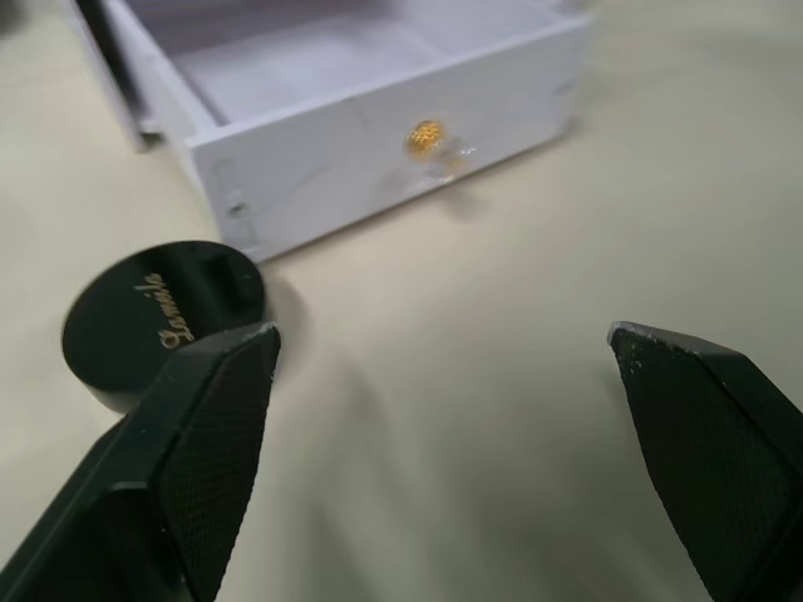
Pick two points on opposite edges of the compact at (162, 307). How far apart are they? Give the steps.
Real size ≈ 5.5 cm
Edges: (68, 363), (246, 258)
Size in pixels = √((246 - 68)² + (363 - 258)²) = 207 px
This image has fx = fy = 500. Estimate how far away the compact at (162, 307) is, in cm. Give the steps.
Distance from the camera = focal length × real size / size in pixels = 500 × 5.5 / 207 = 13.3 cm
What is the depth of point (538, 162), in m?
0.214
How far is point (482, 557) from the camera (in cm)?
11.1
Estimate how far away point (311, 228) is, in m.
0.181
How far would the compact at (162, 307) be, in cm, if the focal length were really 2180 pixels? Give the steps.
Distance from the camera = focal length × real size / size in pixels = 2180 × 5.5 / 207 = 57.9 cm
